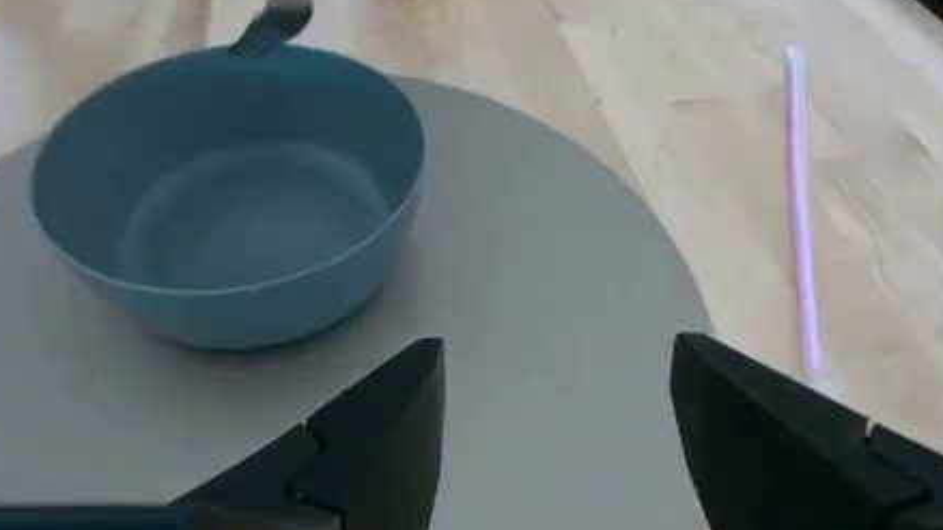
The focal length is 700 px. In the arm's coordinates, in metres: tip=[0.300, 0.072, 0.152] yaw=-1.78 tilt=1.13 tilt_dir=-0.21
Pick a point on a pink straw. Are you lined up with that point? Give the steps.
Pink straw: at (799, 205)
Where the gripper would land if it went straight down: below the picture
Gap right in the picture ≈ 0.163 m
Gap up in the picture ≈ 0.223 m
Picture right, in the arm's axes = (cos(yaw), sin(yaw)) = (cos(-1.78), sin(-1.78)) = (-0.208, -0.978)
Picture up, in the arm's axes = (-sin(yaw), cos(yaw)) = (0.978, -0.208)
Move = gap right · picture right + gap up · picture up = 0.163 · (-0.208, -0.978) + 0.223 · (0.978, -0.208) = (0.184, -0.206) m
New position = tip + move = (0.300, 0.072) + (0.184, -0.206) = (0.484, -0.134) m
Length of the move = √(0.184² + (-0.206)²) = 0.276 m
Lined up (within 0.02 m)? 0.276 ≥ 0.02, so no
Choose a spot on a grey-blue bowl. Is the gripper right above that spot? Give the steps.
Grey-blue bowl: at (229, 220)
Where the gripper would land if it went straight down: below the picture
Gap right in the picture ≈ -0.140 m
Gap up in the picture ≈ 0.187 m
Picture right, in the arm's axes = (cos(yaw), sin(yaw)) = (cos(-1.78), sin(-1.78)) = (-0.208, -0.978)
Picture up, in the arm's axes = (-sin(yaw), cos(yaw)) = (0.978, -0.208)
Move = gap right · picture right + gap up · picture up = -0.140 · (-0.208, -0.978) + 0.187 · (0.978, -0.208) = (0.212, 0.098) m
New position = tip + move = (0.300, 0.072) + (0.212, 0.098) = (0.512, 0.170) m
Length of the move = √(0.212² + 0.098²) = 0.234 m
Lined up (within 0.02 m)? 0.234 ≥ 0.02, so no
